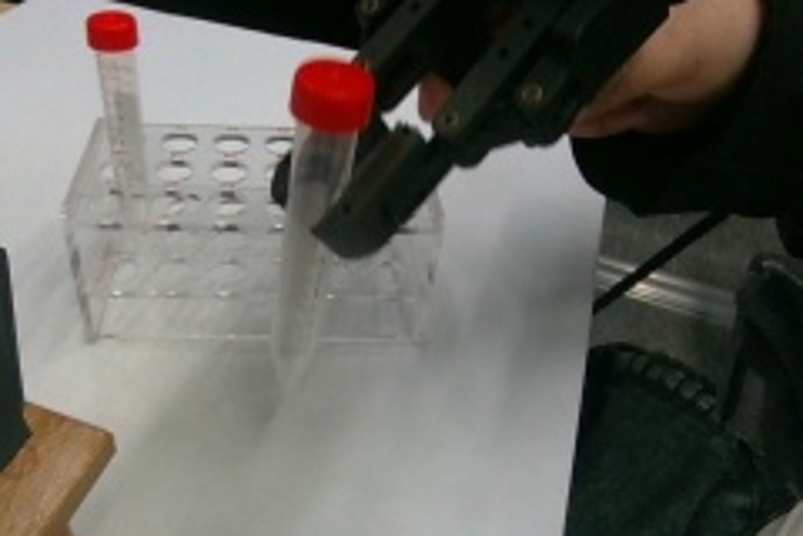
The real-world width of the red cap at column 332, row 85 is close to 0.8 inches.
